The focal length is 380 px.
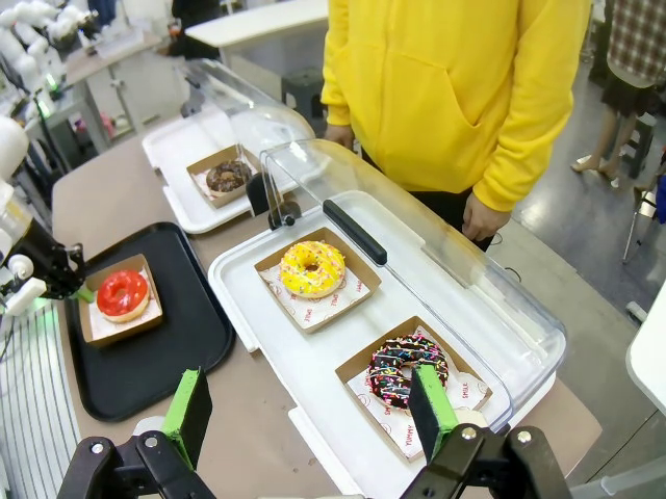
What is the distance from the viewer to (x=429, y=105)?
50.2cm

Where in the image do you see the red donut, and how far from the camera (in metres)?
(122, 293), 0.532 metres

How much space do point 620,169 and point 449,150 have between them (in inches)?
93.19

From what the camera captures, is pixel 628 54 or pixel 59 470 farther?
pixel 628 54

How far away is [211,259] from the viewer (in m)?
0.607

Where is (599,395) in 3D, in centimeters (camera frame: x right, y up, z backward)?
(102.7, -53.5, -113.0)

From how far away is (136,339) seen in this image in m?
0.515

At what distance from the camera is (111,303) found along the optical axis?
1.712 ft

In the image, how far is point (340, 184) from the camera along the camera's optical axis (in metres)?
0.416

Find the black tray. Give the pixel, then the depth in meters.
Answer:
(199, 333), 0.514 meters

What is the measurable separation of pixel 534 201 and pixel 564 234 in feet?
0.913

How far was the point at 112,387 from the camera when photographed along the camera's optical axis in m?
0.463

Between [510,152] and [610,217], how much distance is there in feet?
6.095

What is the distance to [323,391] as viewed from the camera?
441mm

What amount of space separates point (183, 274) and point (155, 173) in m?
0.343

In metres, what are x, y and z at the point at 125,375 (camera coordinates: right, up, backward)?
(-0.304, -0.174, -0.476)

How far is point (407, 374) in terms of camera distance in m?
0.408

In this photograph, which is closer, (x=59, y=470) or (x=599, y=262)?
(x=59, y=470)

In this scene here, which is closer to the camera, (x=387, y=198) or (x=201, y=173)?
(x=387, y=198)
